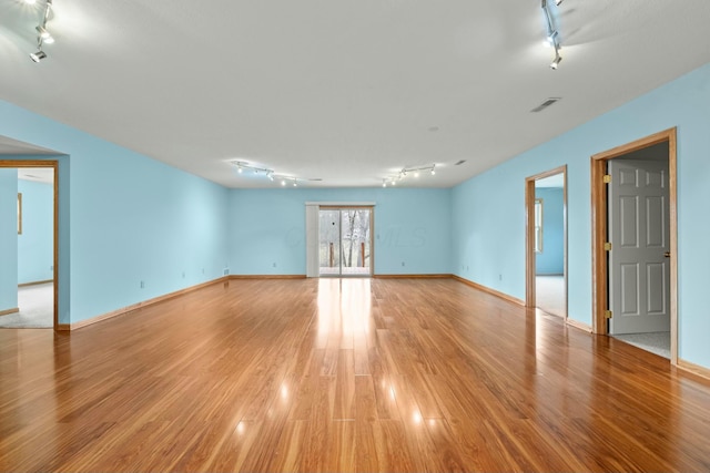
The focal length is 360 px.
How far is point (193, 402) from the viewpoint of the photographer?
94.7 inches

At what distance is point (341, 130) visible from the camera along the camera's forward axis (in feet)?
14.7

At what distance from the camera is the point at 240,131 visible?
453 centimetres

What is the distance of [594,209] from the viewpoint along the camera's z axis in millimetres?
4121

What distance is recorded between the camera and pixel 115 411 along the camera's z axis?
228cm

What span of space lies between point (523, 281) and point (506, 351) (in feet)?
8.86

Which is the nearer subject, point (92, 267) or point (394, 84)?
point (394, 84)

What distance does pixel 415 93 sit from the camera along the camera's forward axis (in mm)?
3338

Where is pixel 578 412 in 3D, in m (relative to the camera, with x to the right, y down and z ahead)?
(1.40, 1.11, 2.25)

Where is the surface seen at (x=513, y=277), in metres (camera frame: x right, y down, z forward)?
(2.74, 0.71, 6.20)

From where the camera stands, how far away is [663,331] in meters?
4.12

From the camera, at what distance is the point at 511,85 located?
319cm

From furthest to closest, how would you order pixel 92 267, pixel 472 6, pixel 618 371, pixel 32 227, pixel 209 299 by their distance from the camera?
pixel 32 227 → pixel 209 299 → pixel 92 267 → pixel 618 371 → pixel 472 6

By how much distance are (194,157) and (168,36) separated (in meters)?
3.90

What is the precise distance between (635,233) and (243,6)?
454cm

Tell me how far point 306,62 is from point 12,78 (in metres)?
2.50

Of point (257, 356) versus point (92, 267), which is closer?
point (257, 356)

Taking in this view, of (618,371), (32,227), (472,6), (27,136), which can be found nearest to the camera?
(472,6)

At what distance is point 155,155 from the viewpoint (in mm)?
5840

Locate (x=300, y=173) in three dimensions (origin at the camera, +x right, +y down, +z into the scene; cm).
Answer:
(-115, -132, 748)

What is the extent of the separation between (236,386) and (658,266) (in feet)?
15.5

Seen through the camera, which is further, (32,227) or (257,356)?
(32,227)

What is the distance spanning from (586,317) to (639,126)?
2160 mm
